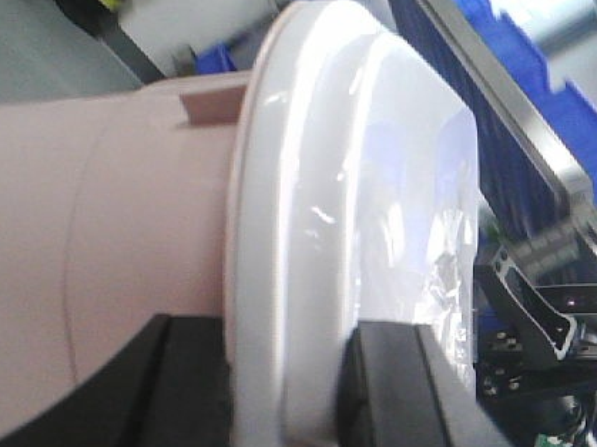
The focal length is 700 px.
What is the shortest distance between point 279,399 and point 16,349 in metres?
0.06

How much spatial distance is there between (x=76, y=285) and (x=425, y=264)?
0.08 metres

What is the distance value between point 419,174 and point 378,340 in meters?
0.06

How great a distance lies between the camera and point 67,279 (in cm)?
12.6

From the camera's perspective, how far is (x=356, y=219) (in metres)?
0.11

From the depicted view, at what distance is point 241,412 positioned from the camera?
103 millimetres

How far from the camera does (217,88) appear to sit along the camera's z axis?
0.14m

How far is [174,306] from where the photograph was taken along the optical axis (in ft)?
0.39

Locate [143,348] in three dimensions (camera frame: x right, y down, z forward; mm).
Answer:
(-22, 17, 97)

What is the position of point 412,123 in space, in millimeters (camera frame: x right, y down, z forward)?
(24, -21, 149)

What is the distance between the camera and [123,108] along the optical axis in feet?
0.50

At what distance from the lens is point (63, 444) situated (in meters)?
0.07

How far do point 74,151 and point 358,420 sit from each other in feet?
0.27

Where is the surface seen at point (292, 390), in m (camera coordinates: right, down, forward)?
(-0.001, 0.025, 0.105)

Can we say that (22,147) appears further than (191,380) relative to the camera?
Yes

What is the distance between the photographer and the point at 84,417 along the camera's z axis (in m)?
0.08

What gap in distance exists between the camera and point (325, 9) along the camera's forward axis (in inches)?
5.05

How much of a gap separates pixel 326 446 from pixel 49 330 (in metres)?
0.06

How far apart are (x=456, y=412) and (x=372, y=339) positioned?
0.062 feet

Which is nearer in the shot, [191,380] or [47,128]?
[191,380]

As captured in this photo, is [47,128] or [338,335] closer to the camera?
[338,335]
